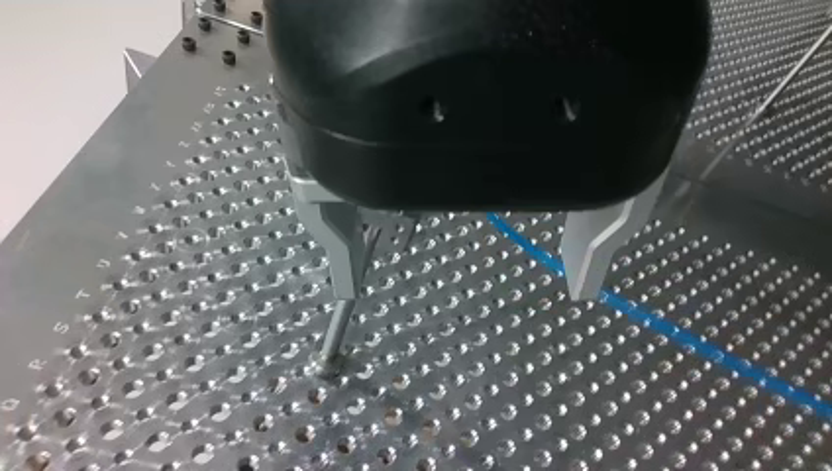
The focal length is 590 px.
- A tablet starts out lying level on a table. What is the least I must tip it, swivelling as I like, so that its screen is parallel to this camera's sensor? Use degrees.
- About 43 degrees
